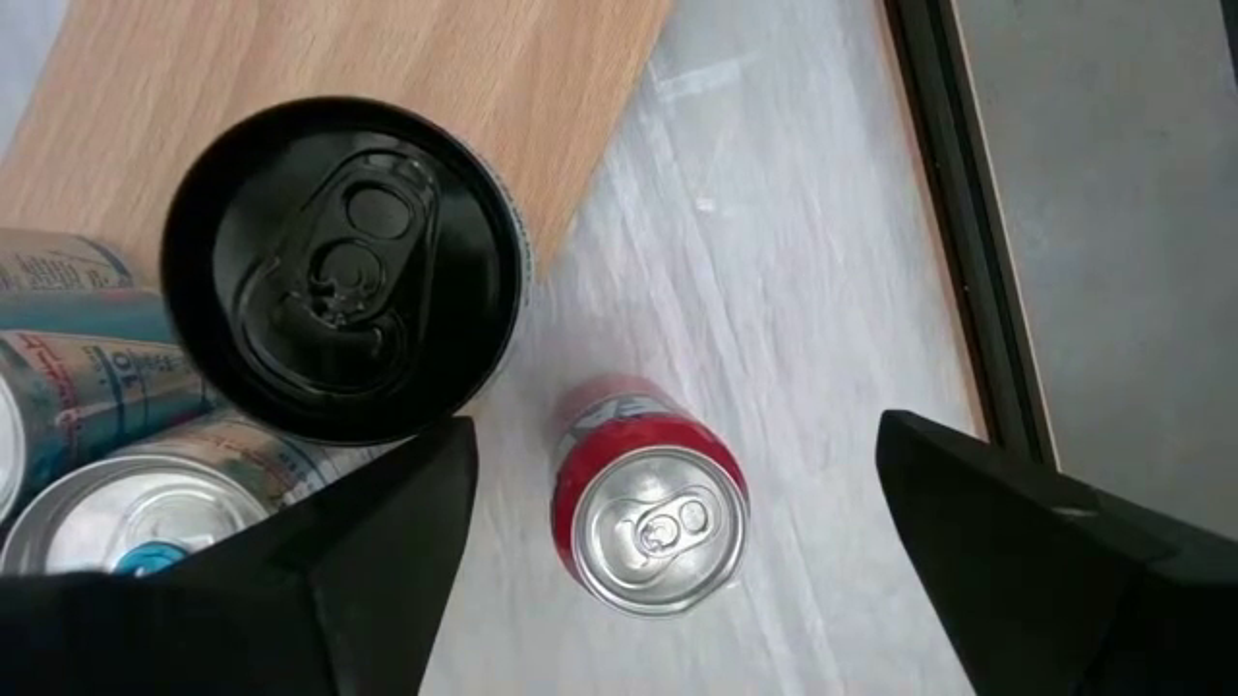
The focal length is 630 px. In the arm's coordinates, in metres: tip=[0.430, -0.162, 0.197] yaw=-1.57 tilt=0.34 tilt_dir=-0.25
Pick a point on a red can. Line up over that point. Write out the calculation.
Red can: at (648, 521)
Where the gripper would land: (603, 373)
Gap right in the image ≈ 0.006 m
Gap up in the image ≈ -0.036 m
Image right, in the arm's axes = (cos(yaw), sin(yaw)) = (cos(-1.57), sin(-1.57)) = (0.001, -1.000)
Image up, in the arm's axes = (-sin(yaw), cos(yaw)) = (1.000, 0.001)
Move = gap right × image right + gap up × image up = 0.006 × (0.001, -1.000) + (-0.036) × (1.000, 0.001) = (-0.036, -0.006) m
New position = tip + move = (0.430, -0.162) + (-0.036, -0.006) = (0.394, -0.168) m
Length of the move = √((-0.036)² + (-0.006)²) = 0.036 m
Lined up before moving (within 0.02 m)? 0.036 ≥ 0.02, so no
